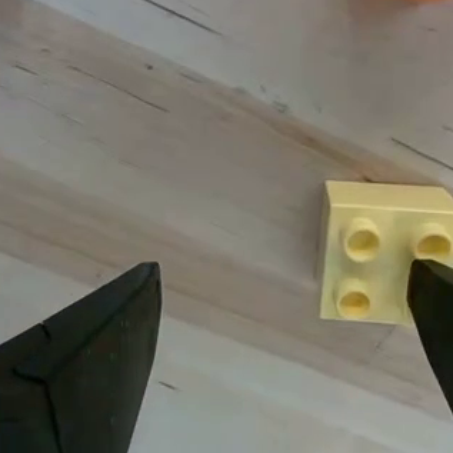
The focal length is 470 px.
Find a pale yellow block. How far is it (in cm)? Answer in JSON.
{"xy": [387, 252], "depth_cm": 10.9}
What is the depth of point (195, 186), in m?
0.13
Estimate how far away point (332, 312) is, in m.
0.11
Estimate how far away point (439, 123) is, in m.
0.12
